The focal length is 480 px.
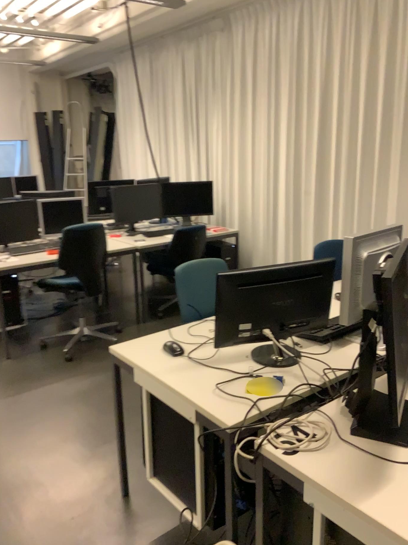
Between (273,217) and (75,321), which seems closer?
(75,321)

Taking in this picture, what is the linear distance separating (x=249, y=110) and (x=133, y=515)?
3.81 meters

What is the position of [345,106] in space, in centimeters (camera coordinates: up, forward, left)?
(136, 390, -116)

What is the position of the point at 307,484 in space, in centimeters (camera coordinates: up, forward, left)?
(-53, 120, -26)

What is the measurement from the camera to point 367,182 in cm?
386

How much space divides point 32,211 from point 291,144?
253 centimetres

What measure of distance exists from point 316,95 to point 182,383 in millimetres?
3244

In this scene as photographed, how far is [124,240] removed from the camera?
437 cm

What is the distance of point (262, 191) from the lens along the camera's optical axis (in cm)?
478

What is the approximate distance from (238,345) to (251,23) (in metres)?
3.72

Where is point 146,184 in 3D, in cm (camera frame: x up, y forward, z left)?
(92, 498, 60)

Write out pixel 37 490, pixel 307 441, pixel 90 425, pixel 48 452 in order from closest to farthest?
1. pixel 307 441
2. pixel 37 490
3. pixel 48 452
4. pixel 90 425

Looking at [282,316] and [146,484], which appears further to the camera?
[146,484]

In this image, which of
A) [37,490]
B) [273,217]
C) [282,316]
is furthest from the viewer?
[273,217]

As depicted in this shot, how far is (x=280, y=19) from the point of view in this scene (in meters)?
4.27

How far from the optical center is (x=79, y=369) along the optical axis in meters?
3.49

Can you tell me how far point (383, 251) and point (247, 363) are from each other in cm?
67

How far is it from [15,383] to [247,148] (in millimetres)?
3070

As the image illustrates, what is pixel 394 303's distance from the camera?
1.18 meters

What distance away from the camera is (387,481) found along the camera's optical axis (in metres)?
1.17

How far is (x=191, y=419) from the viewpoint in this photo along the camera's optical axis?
1.57 meters

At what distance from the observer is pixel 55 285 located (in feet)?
12.9

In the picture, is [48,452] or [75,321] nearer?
[48,452]
